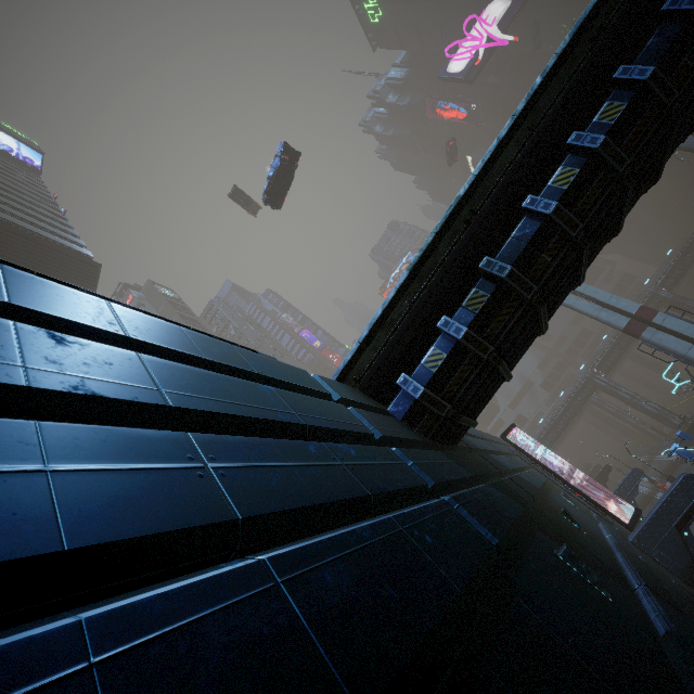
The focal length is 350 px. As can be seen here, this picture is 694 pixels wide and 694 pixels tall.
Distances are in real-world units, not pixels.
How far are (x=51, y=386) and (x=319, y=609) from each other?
1.72 metres

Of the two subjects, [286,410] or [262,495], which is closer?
[262,495]

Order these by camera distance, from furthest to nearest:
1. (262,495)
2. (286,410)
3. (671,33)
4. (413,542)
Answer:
1. (671,33)
2. (286,410)
3. (413,542)
4. (262,495)

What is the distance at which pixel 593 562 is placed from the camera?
727 cm

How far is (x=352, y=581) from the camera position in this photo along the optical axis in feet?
6.11

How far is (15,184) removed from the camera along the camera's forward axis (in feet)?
131

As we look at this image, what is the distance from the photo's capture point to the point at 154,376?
2512mm

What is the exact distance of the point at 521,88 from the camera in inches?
2579

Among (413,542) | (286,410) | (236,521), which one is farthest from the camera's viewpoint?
(286,410)

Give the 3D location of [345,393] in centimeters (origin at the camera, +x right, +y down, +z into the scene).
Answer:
(-3, 80, 604)

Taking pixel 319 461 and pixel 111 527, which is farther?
pixel 319 461

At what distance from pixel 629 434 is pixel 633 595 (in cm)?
7772

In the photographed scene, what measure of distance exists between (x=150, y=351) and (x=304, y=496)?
1.81m

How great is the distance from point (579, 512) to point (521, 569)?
13496mm

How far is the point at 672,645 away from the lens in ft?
16.6

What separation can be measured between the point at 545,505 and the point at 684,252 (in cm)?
5444

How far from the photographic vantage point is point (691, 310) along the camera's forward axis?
44250 millimetres

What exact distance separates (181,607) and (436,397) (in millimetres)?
5703

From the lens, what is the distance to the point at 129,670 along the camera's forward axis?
974 millimetres

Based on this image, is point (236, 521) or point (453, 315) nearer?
point (236, 521)

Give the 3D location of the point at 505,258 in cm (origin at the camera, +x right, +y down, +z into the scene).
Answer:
(292, -163, 639)

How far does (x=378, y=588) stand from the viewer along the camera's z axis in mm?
1947

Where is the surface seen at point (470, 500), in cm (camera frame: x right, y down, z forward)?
(169, 211, 477)
